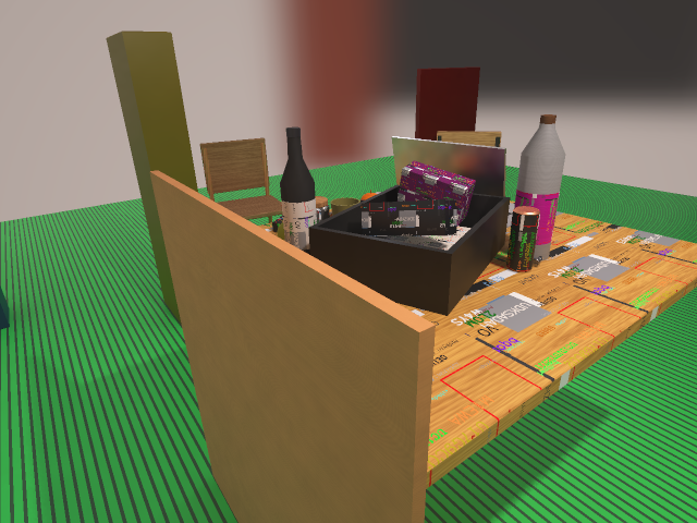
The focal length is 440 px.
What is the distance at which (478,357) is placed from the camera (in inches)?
26.31

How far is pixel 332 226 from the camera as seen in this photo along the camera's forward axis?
0.938 metres

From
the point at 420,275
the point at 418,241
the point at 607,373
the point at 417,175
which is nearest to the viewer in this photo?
the point at 420,275

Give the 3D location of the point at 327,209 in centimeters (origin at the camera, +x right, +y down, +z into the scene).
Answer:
(-5.4, -13.1, 111.5)

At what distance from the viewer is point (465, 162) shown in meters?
1.148

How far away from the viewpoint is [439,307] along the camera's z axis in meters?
0.787

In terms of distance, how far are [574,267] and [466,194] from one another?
0.281m

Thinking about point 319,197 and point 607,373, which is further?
point 607,373

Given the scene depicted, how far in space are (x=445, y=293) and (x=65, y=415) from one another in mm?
1744

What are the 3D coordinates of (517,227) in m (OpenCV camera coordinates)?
(0.350, -0.071, 0.906)

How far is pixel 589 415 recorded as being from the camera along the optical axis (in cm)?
168.6

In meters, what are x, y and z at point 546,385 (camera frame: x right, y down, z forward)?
(0.274, 0.171, 0.608)

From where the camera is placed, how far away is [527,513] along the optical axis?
1.324 metres

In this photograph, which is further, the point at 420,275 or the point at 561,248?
the point at 561,248

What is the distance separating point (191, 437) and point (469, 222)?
4.231 ft

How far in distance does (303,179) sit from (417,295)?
13.86 inches

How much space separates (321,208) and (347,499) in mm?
683

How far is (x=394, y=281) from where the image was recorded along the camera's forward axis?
2.686 ft

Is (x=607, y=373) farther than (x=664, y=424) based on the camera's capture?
Yes

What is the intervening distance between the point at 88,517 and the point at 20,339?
4.520 feet

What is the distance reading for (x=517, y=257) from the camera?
36.49 inches

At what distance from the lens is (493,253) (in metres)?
1.008

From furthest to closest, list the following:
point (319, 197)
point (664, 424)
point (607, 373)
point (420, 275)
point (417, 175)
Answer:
point (607, 373)
point (664, 424)
point (319, 197)
point (417, 175)
point (420, 275)
